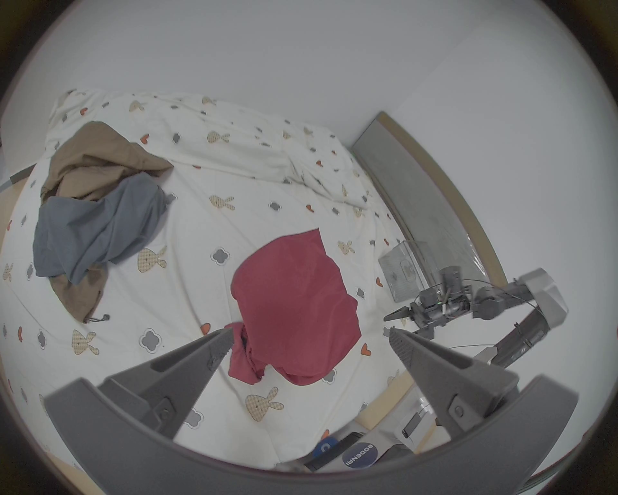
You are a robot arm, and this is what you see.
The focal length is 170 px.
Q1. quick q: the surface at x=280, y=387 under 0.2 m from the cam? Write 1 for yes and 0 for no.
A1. 0

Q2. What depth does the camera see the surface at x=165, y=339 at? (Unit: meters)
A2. about 0.240 m

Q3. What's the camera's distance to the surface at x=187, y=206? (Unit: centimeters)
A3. about 39.4 cm

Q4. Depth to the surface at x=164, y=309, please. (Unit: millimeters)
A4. about 266 mm

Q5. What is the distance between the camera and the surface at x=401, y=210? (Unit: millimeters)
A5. about 1021 mm

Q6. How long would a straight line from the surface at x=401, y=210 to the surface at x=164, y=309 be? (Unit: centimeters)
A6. about 125.3 cm

